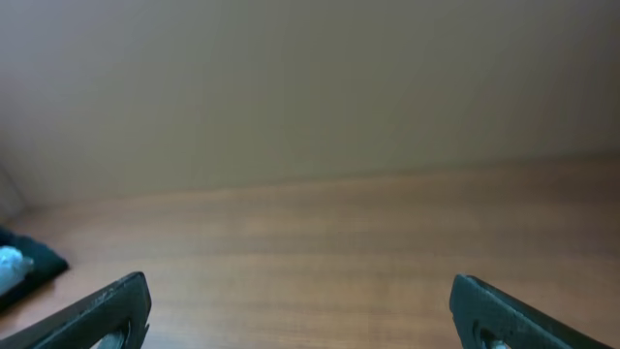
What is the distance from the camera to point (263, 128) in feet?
2.07

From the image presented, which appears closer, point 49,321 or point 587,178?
point 49,321

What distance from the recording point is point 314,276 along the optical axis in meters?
0.42

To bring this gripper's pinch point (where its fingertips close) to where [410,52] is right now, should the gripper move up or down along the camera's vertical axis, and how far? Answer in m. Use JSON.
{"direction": "up", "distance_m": 0.234}

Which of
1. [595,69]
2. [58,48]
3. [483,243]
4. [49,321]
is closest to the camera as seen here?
[49,321]

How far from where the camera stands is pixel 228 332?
36.3cm

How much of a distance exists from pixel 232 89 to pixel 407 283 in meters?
0.46

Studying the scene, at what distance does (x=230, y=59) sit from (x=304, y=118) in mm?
175

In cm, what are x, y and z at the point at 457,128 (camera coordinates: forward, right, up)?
(55.9, 26.9, 8.0)

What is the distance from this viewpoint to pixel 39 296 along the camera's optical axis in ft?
1.63

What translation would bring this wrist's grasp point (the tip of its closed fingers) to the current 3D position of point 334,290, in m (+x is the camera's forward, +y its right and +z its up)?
(0.292, 0.034, -0.109)

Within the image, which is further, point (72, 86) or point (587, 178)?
point (72, 86)

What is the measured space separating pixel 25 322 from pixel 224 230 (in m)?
0.30

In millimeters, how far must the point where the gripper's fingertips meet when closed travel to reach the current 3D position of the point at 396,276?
325

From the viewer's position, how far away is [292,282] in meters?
0.41

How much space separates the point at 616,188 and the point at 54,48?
1.02 metres

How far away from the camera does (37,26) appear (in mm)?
620

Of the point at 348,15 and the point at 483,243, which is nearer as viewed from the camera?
the point at 483,243

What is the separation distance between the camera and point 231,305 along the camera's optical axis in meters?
0.40

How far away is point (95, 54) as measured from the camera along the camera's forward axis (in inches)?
24.61

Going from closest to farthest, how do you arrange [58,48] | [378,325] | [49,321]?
[49,321] < [378,325] < [58,48]

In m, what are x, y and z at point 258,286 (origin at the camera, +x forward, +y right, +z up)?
(0.420, -0.065, -0.151)

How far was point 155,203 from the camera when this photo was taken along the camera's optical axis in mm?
730

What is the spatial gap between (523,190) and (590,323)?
0.794ft

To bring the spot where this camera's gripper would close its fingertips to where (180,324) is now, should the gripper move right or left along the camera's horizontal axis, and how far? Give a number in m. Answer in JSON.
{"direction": "left", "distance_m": 0.156}

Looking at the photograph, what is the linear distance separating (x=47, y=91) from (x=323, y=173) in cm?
63.3

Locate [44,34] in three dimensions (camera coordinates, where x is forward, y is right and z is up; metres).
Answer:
(0.625, -0.528, 0.279)
